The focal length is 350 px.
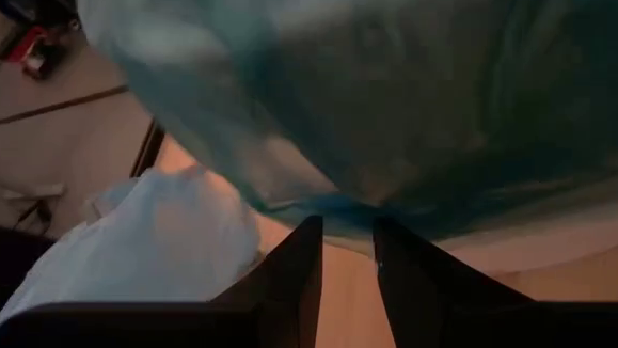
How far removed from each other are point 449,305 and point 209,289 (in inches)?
11.71

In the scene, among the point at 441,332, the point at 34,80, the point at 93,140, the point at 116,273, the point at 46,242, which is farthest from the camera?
the point at 34,80

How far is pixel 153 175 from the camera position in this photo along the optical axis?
10.54 inches

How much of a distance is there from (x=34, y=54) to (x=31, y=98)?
0.433 m

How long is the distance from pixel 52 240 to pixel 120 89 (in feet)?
3.985

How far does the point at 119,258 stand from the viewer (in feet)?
0.836

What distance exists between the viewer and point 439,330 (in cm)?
6.2

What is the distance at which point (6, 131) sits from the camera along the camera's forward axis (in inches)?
126.13

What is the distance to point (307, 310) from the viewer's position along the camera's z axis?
0.236 feet

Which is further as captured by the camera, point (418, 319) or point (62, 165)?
point (62, 165)

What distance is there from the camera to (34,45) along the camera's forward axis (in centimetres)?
332.6

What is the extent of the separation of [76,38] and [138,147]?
214.7cm

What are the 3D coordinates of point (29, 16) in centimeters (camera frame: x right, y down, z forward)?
(-272.2, -153.5, 341.1)

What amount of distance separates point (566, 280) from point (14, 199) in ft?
10.196

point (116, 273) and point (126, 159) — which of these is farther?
point (126, 159)

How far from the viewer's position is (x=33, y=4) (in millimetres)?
3347

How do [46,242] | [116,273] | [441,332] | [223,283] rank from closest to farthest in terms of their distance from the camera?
[441,332], [116,273], [223,283], [46,242]

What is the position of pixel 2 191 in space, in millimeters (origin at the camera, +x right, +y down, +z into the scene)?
(-2059, 118, 2364)

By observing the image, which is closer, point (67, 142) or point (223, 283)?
point (223, 283)

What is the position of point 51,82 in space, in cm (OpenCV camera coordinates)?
(-239.1, -85.0, 325.0)

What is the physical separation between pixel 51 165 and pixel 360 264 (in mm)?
2978

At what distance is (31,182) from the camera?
259.5 centimetres

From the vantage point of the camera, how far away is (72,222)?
2.143 m
